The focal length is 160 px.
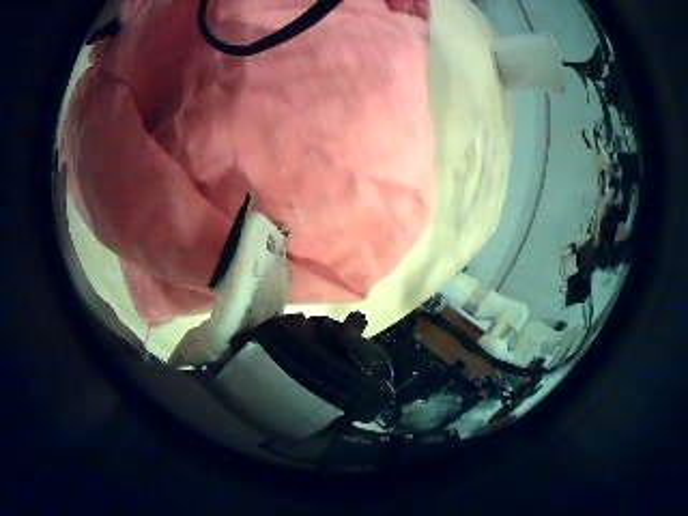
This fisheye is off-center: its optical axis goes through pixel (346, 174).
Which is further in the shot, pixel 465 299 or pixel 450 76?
pixel 465 299

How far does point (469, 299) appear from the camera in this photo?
295mm

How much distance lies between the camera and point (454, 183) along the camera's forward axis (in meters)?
0.24

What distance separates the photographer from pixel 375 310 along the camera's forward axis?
0.22 m

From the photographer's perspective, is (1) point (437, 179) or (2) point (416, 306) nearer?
(1) point (437, 179)

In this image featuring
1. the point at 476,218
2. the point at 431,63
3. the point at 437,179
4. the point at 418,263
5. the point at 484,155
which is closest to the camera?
the point at 431,63

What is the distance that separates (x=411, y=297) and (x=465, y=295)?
0.709 feet

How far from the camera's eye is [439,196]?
8.72 inches

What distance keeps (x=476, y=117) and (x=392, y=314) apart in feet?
1.37

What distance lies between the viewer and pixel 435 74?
17.2 cm

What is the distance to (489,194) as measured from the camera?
0.35 metres

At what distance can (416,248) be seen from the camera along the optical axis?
0.22 metres

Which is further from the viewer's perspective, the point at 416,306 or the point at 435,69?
the point at 416,306

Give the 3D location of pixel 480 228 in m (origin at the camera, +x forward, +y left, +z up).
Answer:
(0.373, -0.391, -0.160)

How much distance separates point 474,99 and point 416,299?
424mm

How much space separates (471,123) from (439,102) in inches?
4.38

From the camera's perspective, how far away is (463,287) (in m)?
0.34

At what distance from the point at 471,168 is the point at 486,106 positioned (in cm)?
14.8

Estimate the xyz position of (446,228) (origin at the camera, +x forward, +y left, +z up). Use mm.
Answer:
(256, -180, -99)

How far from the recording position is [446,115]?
19.4 centimetres

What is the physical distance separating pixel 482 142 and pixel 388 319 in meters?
0.41

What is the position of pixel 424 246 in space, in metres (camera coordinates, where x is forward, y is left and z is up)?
(0.234, -0.126, -0.116)

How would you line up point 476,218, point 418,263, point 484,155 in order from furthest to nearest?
point 476,218 → point 484,155 → point 418,263
